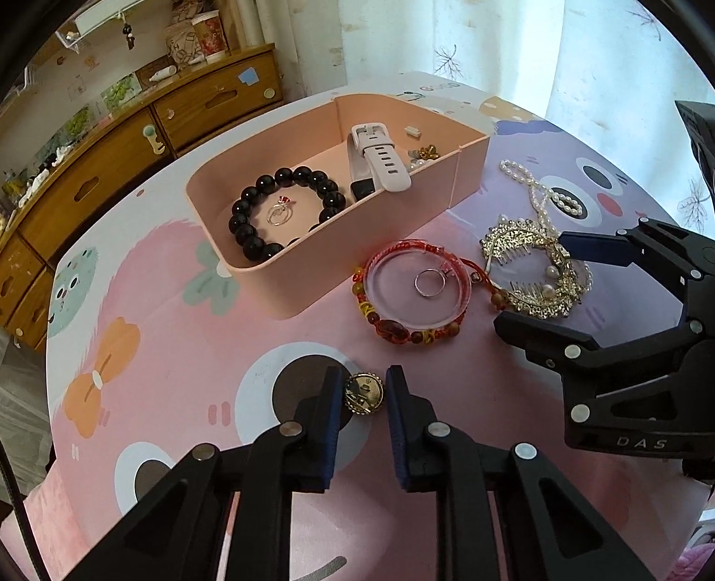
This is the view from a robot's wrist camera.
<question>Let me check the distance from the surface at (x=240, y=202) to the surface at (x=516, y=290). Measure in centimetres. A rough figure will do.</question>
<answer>roughly 19 centimetres</answer>
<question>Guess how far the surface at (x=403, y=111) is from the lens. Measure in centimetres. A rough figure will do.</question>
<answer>roughly 20 centimetres</answer>
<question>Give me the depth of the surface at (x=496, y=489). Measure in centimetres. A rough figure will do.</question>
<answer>roughly 6 centimetres</answer>
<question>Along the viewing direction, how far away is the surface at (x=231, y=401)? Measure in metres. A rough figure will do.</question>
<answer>roughly 0.13 metres</answer>
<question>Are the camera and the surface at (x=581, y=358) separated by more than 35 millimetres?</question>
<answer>yes</answer>
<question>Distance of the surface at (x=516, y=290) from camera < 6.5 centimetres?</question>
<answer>no</answer>
